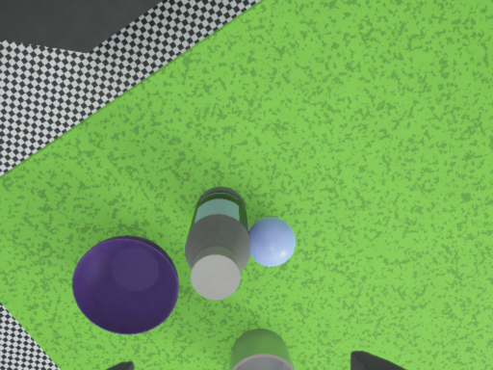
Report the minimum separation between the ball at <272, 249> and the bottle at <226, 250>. 5 millimetres
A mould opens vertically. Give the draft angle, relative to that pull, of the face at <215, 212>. 0 degrees
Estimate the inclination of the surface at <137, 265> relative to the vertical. 90 degrees
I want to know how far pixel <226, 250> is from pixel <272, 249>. 92 millimetres
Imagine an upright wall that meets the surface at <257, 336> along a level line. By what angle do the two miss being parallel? 7 degrees
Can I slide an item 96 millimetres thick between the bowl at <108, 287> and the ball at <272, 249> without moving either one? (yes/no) No
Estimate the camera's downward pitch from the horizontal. 76 degrees
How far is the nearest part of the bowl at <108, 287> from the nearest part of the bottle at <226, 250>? 30 millimetres
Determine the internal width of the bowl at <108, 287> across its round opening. 87 millimetres
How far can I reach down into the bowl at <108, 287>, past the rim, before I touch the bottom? 36 millimetres
